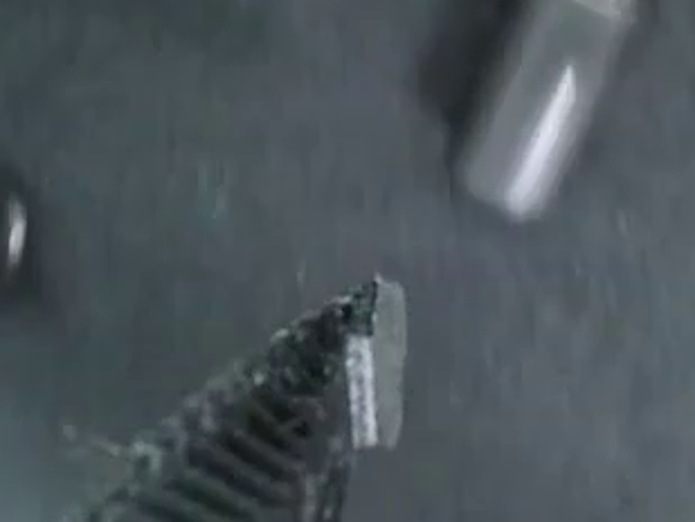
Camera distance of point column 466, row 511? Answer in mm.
The depth is 206 millimeters.
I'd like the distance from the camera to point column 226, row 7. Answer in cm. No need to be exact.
Estimated at 15 centimeters.
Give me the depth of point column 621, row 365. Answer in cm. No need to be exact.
It's 18 centimeters away.
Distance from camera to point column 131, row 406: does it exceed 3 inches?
Yes
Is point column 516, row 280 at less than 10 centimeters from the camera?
No
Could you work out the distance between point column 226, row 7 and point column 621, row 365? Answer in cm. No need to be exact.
Looks like 9 centimeters.
